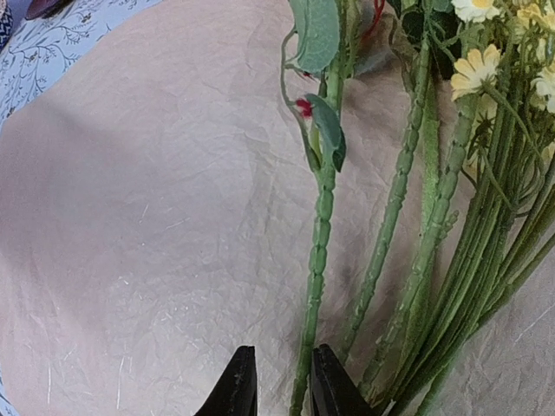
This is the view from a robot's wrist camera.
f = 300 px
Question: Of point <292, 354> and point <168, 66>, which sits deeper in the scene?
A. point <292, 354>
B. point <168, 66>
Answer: B. point <168, 66>

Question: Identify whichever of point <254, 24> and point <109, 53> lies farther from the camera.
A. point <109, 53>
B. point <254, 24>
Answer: A. point <109, 53>

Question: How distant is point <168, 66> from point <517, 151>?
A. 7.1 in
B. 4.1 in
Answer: A. 7.1 in

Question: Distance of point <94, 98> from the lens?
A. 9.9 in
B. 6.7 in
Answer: B. 6.7 in

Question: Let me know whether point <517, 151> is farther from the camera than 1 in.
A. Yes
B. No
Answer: A. Yes

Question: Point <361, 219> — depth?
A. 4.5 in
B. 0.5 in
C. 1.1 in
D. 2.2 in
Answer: A. 4.5 in

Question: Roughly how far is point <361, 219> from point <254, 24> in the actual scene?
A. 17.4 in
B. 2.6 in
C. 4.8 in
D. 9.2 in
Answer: C. 4.8 in

